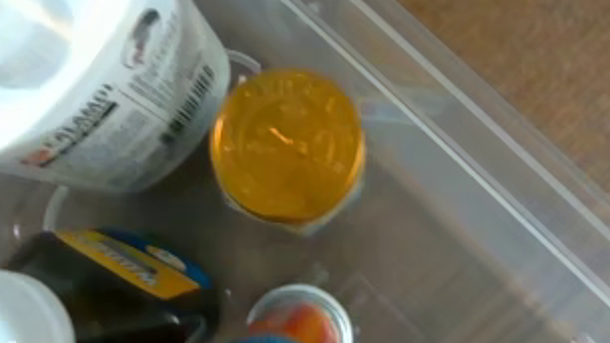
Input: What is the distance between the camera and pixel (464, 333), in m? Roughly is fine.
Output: 0.21
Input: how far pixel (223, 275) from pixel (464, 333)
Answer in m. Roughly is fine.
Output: 0.08
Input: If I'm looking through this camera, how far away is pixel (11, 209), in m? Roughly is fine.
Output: 0.23
